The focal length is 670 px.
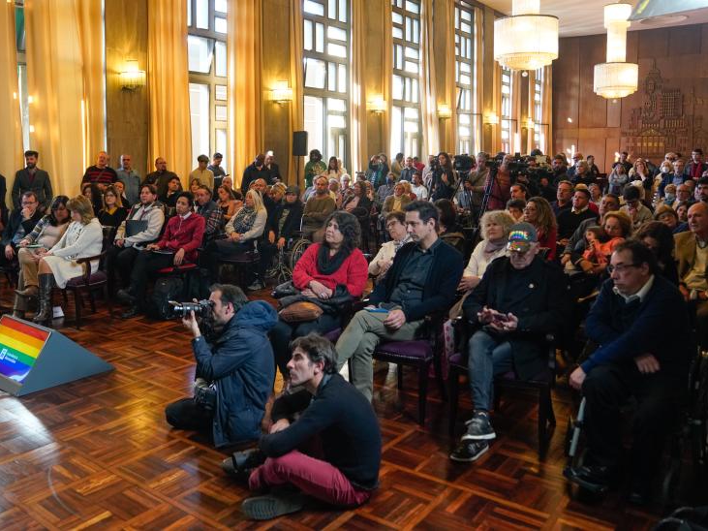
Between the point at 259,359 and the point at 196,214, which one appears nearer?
the point at 259,359

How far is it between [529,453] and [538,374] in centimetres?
40

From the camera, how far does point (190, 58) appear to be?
9.89 m

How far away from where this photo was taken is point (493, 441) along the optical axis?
11.3 feet

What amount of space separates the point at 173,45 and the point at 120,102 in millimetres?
1098

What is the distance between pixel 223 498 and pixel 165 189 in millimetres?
6165

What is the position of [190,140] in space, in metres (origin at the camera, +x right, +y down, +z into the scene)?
(-2.30, -1.76, 9.48)

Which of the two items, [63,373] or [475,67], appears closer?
[63,373]

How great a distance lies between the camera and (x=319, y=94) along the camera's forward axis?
12.2m

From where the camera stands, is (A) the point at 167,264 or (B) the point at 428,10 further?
(B) the point at 428,10

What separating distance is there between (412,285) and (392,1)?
37.0 ft

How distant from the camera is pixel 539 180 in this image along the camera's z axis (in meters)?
8.14

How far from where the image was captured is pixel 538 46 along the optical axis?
7614 millimetres

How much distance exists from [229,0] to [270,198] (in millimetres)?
3939

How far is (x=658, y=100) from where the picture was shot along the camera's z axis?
62.7 ft

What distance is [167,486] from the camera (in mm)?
2999

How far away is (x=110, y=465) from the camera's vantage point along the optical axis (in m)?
3.21

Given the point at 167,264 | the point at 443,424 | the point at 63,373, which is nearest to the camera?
the point at 443,424

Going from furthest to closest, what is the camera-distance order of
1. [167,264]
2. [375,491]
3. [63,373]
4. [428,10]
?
1. [428,10]
2. [167,264]
3. [63,373]
4. [375,491]

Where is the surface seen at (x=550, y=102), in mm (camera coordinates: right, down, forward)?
(6089, -5053, 20714)

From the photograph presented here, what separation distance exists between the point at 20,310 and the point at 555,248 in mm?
4490

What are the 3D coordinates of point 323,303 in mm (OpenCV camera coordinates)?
(-190, 235, 4133)

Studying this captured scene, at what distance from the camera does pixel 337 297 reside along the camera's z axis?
4.15 metres
